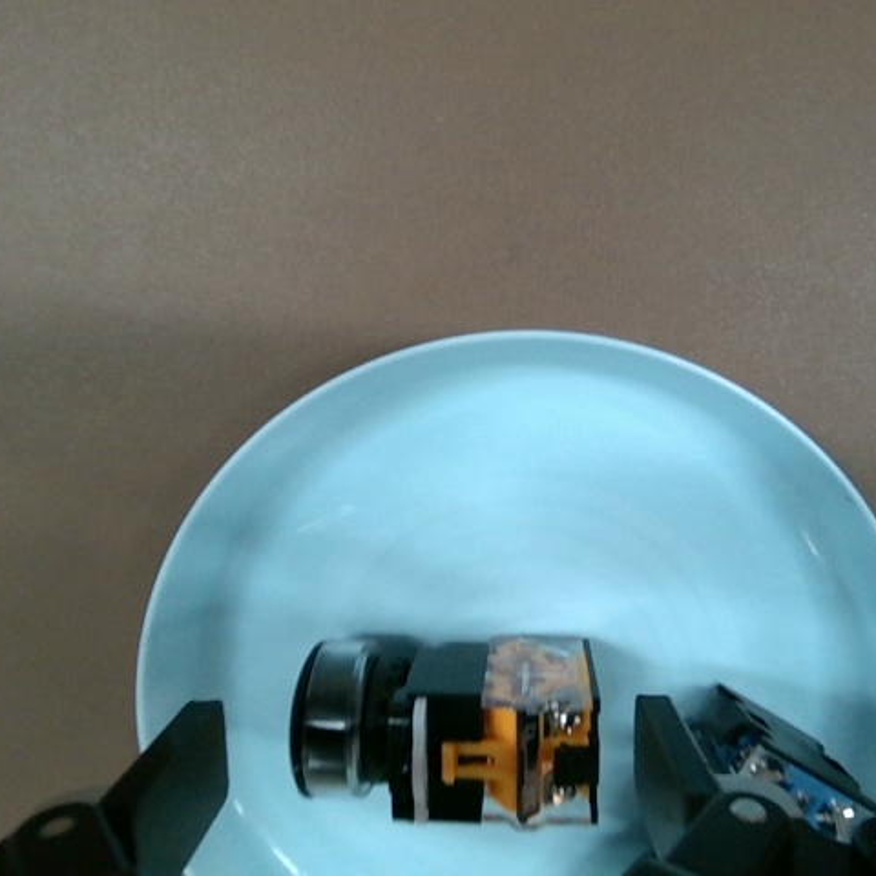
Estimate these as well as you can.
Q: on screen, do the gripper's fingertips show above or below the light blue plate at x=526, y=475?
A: Below
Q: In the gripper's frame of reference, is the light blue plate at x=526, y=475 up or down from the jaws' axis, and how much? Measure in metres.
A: Up: 0.054 metres
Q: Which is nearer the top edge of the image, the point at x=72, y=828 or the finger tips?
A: The finger tips
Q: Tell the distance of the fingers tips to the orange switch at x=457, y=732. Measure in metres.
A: ~0.018 metres
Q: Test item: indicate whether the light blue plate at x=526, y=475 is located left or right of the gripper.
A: Right
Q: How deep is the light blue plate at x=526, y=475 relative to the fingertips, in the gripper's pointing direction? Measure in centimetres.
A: ~1.3 centimetres
